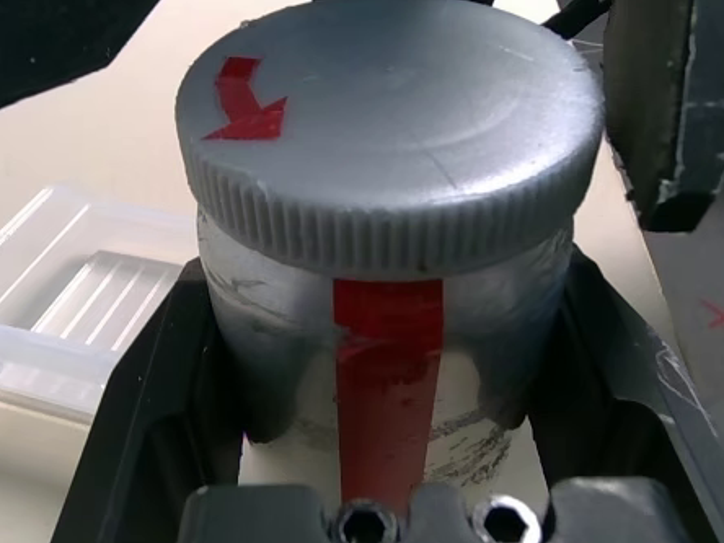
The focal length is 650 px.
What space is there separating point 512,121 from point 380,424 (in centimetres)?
4.3

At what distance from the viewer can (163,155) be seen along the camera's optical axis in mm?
394

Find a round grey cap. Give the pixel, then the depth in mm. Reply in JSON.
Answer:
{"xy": [387, 155], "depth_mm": 70}

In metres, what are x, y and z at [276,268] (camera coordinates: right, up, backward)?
(-0.010, 0.000, -0.074)

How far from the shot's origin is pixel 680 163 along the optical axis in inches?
2.70

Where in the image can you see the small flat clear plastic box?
(69,300)

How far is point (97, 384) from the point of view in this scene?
230 mm

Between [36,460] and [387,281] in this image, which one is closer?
[387,281]

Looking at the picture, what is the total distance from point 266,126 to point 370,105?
1.3cm

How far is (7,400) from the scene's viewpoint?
25.2 cm

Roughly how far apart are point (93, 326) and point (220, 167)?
242 mm

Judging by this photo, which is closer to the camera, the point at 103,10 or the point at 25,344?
the point at 103,10

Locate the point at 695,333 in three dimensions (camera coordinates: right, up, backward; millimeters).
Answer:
(651, -119, -1282)

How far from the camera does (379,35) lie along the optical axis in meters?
0.089

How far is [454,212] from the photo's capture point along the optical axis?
0.216ft

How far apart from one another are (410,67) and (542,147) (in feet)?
0.073

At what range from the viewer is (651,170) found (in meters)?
0.072

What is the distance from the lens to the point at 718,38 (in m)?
0.070
